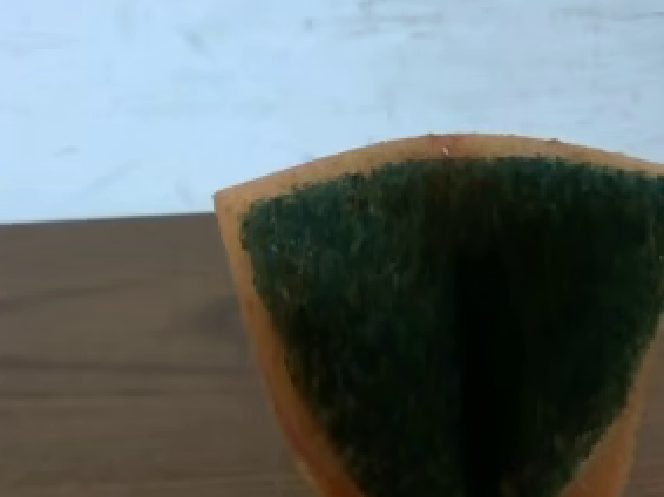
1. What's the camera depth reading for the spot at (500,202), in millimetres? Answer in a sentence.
Its depth is about 77 millimetres.
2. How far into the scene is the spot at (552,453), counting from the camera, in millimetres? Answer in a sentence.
The depth is 73 millimetres.
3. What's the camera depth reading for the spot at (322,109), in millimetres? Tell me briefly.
487 millimetres from the camera.
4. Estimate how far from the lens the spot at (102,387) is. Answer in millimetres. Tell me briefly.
457 millimetres or so.
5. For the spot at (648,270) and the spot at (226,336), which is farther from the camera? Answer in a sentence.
The spot at (226,336) is deeper.
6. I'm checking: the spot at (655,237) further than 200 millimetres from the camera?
no
